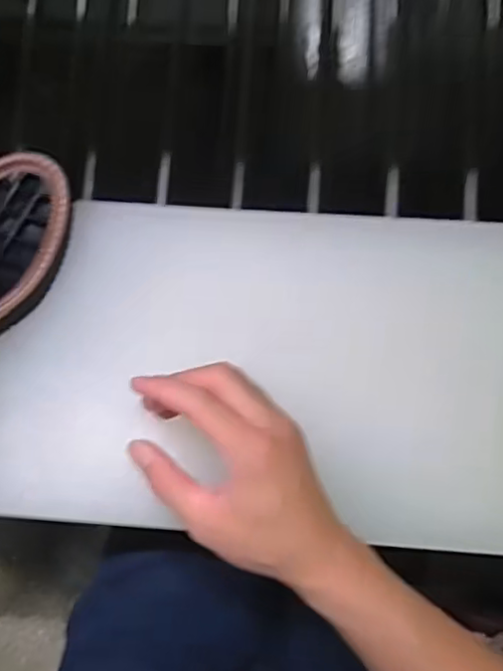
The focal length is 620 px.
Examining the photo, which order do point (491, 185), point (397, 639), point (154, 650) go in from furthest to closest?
point (491, 185) → point (154, 650) → point (397, 639)

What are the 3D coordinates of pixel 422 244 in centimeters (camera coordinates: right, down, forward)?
(12.8, -6.6, 53.0)

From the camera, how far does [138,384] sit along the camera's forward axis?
38.8 centimetres

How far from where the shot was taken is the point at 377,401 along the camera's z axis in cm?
54.0

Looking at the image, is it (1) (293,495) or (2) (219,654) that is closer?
(1) (293,495)

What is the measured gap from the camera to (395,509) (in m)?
0.517

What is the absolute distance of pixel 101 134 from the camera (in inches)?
22.39

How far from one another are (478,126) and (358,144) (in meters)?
0.098

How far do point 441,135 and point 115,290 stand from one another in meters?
0.301

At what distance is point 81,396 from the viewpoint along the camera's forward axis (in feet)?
1.670

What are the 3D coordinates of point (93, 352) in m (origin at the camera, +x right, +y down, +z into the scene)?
(-0.136, 0.015, 0.518)

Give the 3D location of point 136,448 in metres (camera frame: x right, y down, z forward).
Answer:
(-0.074, 0.073, 0.385)

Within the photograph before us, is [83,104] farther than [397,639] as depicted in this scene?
Yes

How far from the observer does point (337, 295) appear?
0.553 meters

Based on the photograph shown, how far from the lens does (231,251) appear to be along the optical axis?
557 millimetres

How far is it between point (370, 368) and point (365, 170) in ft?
0.550

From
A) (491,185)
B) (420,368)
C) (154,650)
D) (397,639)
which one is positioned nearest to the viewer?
(397,639)

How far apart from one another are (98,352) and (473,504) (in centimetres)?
32.2

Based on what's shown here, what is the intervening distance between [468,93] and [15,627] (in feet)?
3.485

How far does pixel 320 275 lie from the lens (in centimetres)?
55.6

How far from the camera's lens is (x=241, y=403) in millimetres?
376

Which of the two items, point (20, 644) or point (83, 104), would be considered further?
point (20, 644)

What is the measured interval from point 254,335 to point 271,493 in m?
0.225
